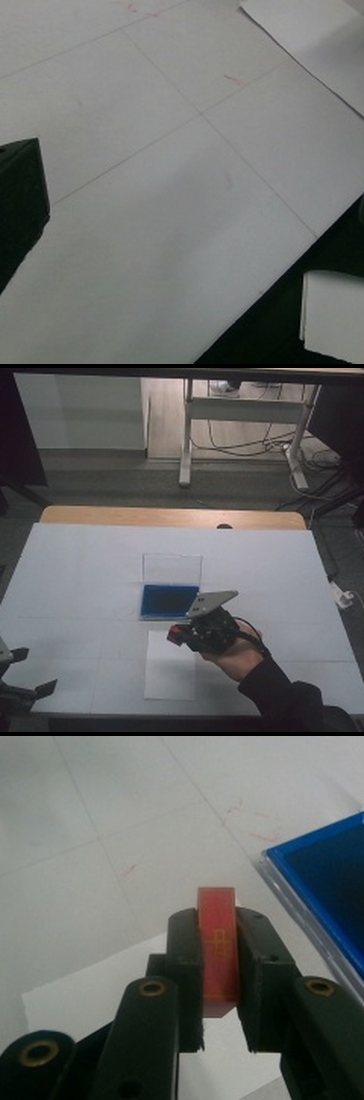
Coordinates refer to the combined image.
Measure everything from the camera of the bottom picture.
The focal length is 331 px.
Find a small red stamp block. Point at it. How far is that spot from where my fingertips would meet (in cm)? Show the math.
Where the fingertips would meet: at (212, 936), depth ≈ 11.2 cm
Small red stamp block: at (217, 949), depth ≈ 9.2 cm
Ahead = object depth − fingertip depth = 9.2 − 11.2 = -2.0 cm
Right of the fingertips ≈ 0.0 cm
Down from the fingertips ≈ 0.2 cm
Total distance = √(ahead² + right² + down²) = √((-2.0)² + 0.0² + 0.2²) = 2.0 cm
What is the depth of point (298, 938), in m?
0.204
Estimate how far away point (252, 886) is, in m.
0.225
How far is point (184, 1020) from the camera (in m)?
0.079
